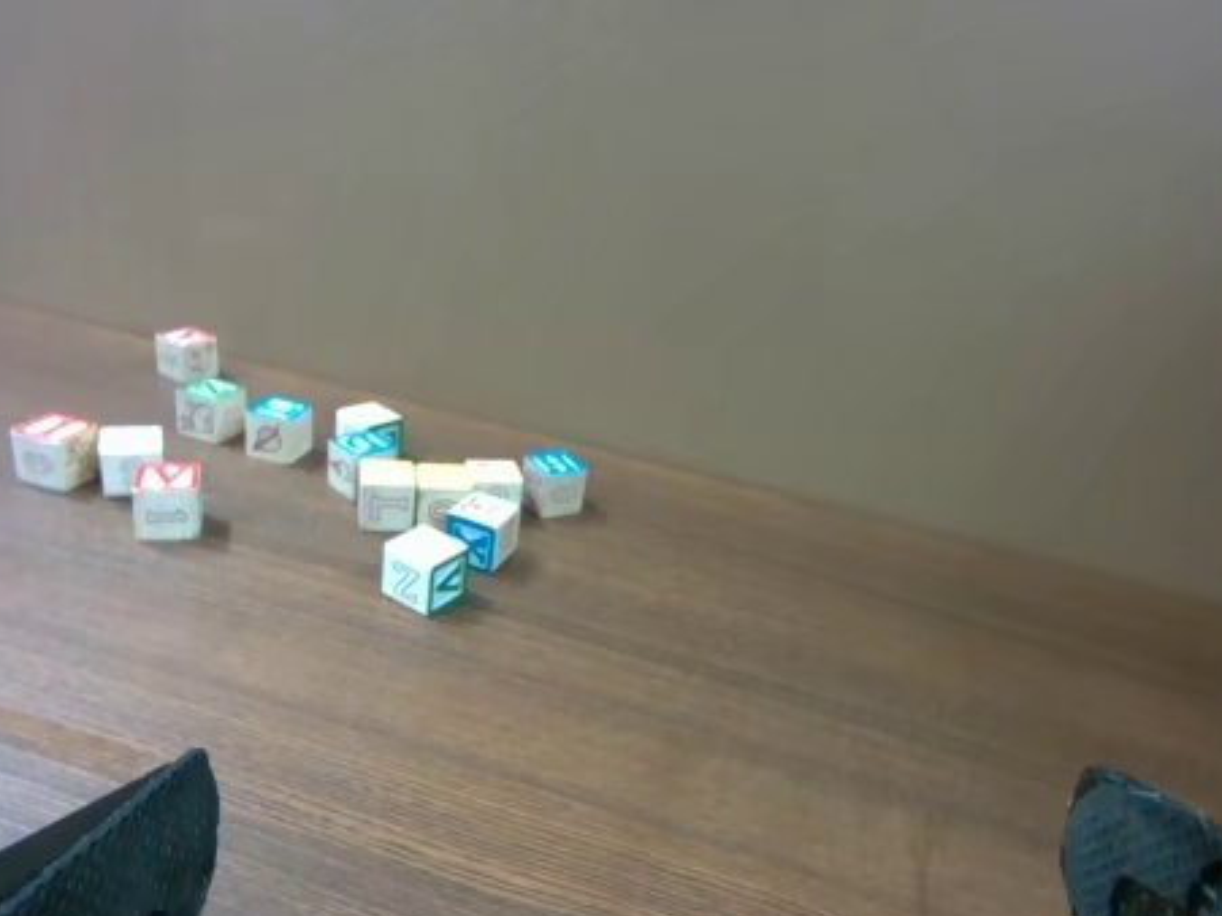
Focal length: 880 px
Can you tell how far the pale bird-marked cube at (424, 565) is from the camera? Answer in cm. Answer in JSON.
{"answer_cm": 42.1}
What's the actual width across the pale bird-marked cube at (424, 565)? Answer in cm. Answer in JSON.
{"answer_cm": 4.0}
